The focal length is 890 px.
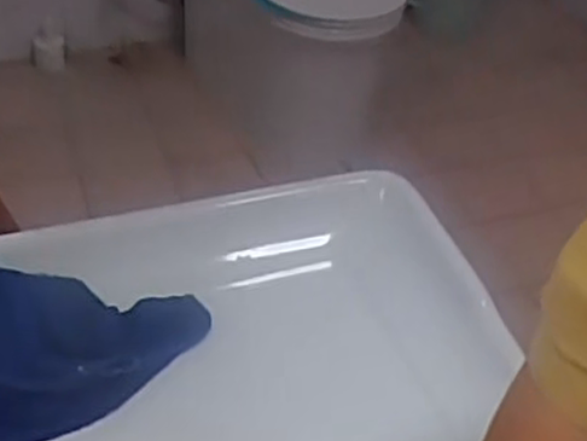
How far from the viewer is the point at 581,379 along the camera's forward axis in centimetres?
37.9

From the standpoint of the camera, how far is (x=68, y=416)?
0.54 metres

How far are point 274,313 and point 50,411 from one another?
153 millimetres

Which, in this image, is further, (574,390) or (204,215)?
(204,215)

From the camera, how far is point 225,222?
0.64 meters

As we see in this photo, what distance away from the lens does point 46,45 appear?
279.7 centimetres

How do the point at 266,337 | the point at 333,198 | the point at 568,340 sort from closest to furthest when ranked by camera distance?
the point at 568,340 < the point at 266,337 < the point at 333,198

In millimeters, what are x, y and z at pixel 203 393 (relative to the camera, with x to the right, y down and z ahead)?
(-56, 108, 565)

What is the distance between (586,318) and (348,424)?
0.22 metres

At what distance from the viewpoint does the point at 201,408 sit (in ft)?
1.84

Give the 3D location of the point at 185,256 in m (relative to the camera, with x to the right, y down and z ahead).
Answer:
(-0.075, 0.025, 0.624)

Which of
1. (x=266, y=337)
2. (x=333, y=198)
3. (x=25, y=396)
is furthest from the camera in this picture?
(x=333, y=198)

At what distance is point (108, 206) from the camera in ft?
7.98

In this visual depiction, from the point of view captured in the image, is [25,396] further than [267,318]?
No

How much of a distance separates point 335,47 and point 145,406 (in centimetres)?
187.4

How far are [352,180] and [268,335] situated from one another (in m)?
0.14

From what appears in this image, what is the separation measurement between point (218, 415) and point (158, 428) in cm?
3.7

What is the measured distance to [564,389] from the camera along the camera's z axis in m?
0.38

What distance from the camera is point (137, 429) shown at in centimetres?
54.9

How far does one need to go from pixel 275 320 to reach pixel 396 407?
9.5 cm

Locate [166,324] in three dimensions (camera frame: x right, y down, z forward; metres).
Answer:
(-0.083, 0.068, 0.588)

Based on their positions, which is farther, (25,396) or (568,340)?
(25,396)

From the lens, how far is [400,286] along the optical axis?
23.71 inches
